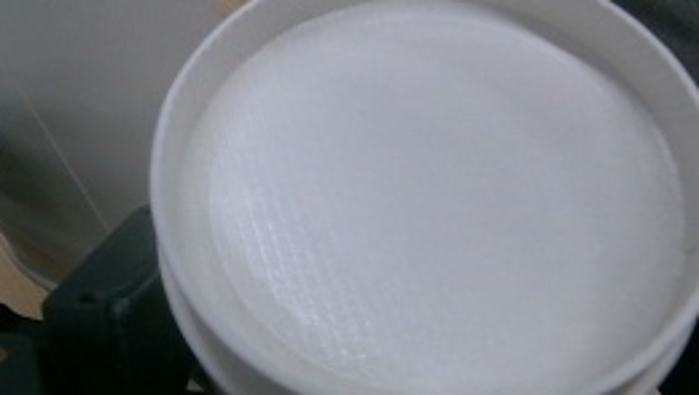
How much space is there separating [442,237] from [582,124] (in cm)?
2.2

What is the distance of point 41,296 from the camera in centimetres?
31.7

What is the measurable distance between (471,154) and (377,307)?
2.1 cm

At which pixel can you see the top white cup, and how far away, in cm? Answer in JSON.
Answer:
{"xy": [442, 237], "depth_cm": 6.2}

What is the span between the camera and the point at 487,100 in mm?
69

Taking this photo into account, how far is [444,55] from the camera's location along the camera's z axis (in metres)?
0.072

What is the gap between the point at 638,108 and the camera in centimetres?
8.2

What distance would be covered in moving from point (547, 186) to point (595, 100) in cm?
1.6

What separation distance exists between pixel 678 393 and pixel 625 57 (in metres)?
0.048

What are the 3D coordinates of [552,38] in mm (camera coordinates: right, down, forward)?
(26, -20, 73)

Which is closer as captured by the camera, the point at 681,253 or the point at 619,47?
the point at 681,253

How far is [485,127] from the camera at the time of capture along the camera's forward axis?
0.222ft

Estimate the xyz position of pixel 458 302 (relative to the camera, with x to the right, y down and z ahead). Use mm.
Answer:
(11, 10, 58)

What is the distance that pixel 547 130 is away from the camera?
0.067m

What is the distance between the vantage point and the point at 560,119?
0.068 metres

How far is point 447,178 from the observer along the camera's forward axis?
6.5 cm
